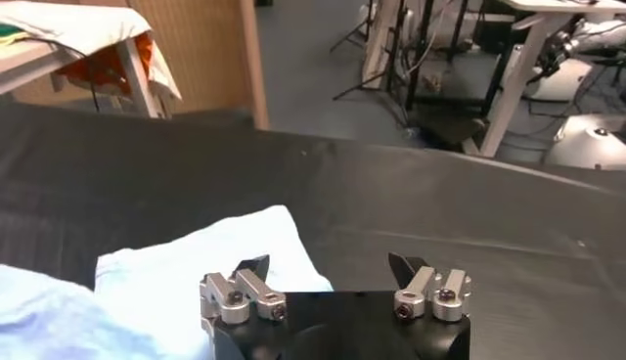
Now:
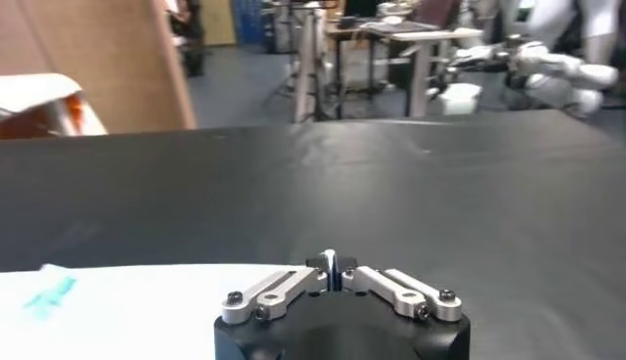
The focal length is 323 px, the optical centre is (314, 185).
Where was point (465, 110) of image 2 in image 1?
[564, 92]
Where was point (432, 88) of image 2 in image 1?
[537, 67]
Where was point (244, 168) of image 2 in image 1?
[333, 221]
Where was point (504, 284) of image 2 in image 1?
out of view
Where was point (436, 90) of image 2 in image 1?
[541, 70]
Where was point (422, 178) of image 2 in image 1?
[582, 300]
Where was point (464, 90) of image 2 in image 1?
[571, 70]
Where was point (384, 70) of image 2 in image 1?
[474, 27]
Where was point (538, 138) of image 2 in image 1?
out of view
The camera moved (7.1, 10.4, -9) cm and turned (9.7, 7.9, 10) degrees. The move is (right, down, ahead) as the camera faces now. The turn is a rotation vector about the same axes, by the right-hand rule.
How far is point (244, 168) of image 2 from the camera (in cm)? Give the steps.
In image 1: (333, 221)
Lens distortion: small
Corrected for the turn = (333, 221) rotated by (-9.7, -7.9, -10) degrees = (299, 278)
Parallax in y = 278 - 168 = 110 px
Pixels from centre = 278 - 185 = 93 px
Depth = (focal length * move down - pixels from centre * move ahead) / parallax = (323 * 10.4 - 93 * (-9)) / 110 = (3359.2 - (-837)) / 110 = 4196.2 / 110 = 38.1 cm
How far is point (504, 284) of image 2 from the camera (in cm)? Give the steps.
In image 1: out of view, so can't triangulate
Estimated depth ≈ 22.2 cm
